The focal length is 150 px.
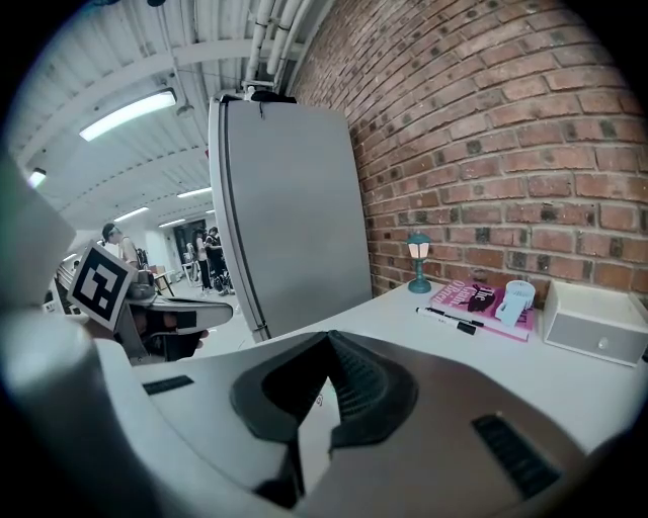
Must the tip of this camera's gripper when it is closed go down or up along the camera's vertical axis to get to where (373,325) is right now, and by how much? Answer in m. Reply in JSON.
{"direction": "down", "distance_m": 0.108}

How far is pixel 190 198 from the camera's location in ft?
9.525

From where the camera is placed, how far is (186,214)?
9.540 feet

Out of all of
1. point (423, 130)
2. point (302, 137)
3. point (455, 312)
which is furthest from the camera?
point (302, 137)

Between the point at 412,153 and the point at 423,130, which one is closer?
the point at 423,130

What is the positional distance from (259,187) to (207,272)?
3564 millimetres

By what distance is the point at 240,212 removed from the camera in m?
0.427

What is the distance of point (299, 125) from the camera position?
46.3 cm

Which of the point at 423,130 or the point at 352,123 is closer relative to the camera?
the point at 423,130

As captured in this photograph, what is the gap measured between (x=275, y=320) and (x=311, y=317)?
0.138 meters

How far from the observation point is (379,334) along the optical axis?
0.995 ft

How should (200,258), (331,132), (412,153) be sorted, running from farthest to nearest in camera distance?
1. (200,258)
2. (331,132)
3. (412,153)

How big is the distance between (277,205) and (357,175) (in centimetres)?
44.3

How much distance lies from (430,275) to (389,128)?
0.570m

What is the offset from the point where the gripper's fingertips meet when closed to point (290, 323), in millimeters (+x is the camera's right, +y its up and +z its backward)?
(-135, -194, -436)

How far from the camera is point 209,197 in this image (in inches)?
123.25

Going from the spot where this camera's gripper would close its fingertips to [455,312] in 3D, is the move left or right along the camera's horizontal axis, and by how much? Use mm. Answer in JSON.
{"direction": "right", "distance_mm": 291}

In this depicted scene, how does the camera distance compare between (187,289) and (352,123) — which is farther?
(187,289)

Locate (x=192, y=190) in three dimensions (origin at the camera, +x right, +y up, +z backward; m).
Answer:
(-3.354, 1.670, -2.902)

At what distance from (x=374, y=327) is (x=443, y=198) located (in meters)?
0.420

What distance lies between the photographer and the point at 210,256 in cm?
290.7

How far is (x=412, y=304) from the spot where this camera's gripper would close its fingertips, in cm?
37.6

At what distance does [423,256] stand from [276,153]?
1.891 ft

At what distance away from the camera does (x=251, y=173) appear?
1.392ft

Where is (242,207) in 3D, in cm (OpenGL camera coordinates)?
(-26.4, 15.5, -42.8)

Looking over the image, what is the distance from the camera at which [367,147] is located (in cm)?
58.3

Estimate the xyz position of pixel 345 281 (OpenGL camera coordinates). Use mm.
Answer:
(75, -101, -631)
